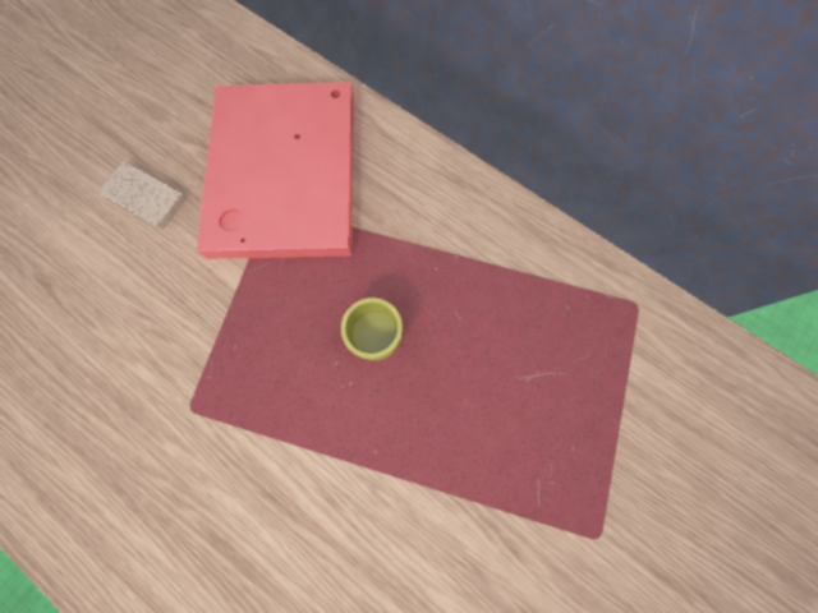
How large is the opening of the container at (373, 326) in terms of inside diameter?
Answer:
4.4 centimeters.
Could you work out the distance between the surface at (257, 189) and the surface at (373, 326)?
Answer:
17.3 centimeters.
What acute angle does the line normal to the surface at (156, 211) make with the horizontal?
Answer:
89 degrees.
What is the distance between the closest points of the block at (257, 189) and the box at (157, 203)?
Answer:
2.7 centimeters.
